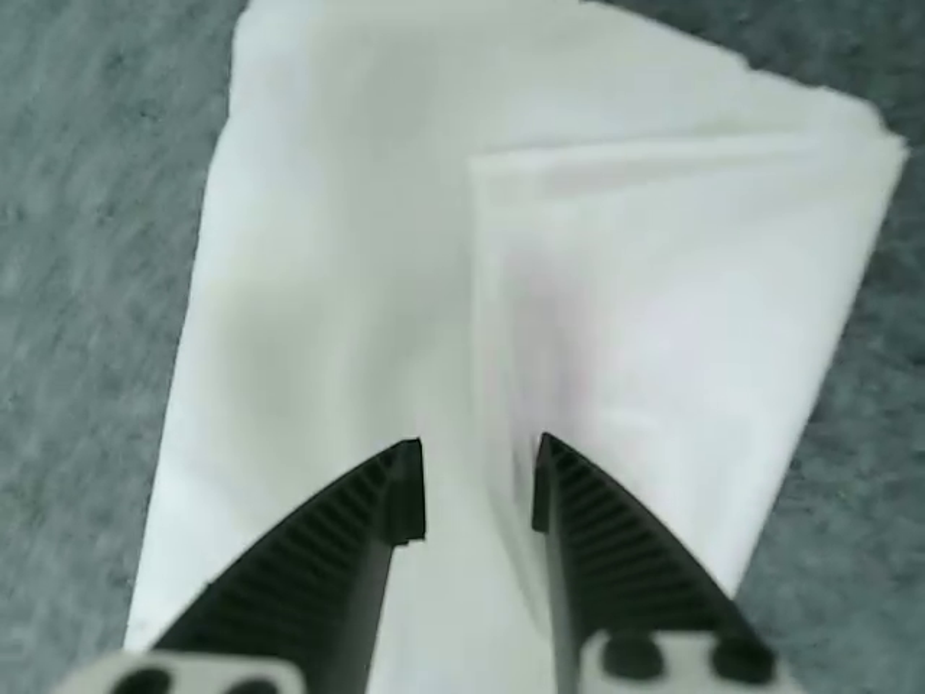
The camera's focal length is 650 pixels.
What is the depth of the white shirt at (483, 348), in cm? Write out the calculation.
Real size ≈ 14.8 cm
Opposite edges: (191, 293), (808, 410)
Size in pixels = √((808 − 191)² + (410 − 293)²) = 628 px
Distance from the camera = focal length × real size / size in pixels = 650 × 14.8 / 628 = 15.3 cm
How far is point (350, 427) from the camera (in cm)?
15.2
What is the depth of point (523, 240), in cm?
14.3
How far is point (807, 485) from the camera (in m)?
0.142
